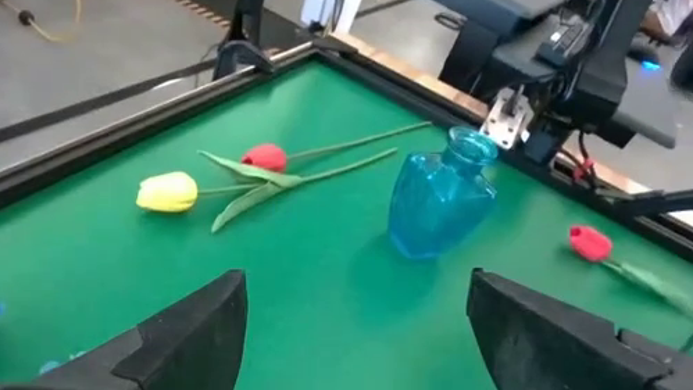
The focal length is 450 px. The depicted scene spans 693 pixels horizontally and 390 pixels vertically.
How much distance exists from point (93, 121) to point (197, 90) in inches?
57.82

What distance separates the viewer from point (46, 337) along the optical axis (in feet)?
0.883

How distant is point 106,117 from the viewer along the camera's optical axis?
1.767 m

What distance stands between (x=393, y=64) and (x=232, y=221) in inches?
19.70

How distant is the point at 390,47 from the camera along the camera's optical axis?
332.1 centimetres

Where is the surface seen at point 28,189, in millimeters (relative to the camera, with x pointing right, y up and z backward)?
(-253, 5, -343)

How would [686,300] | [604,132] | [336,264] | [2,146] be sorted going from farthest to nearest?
1. [2,146]
2. [604,132]
3. [686,300]
4. [336,264]

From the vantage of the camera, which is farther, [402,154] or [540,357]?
[402,154]

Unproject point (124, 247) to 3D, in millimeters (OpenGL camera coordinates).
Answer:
(-174, -41, -340)

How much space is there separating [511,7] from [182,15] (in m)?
2.371

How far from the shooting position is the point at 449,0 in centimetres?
90.5

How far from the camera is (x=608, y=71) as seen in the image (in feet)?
1.885

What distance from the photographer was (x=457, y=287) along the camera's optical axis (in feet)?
1.419

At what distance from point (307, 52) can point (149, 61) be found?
180.6 centimetres

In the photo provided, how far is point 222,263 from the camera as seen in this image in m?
0.361

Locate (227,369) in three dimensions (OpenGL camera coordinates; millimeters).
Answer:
(-24, -35, -87)

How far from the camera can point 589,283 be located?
51.0cm

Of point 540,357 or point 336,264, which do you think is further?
point 336,264

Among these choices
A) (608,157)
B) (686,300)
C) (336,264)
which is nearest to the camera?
(336,264)

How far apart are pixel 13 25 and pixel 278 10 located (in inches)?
65.56

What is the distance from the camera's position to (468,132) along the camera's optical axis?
399 millimetres

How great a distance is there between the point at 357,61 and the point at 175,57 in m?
1.865
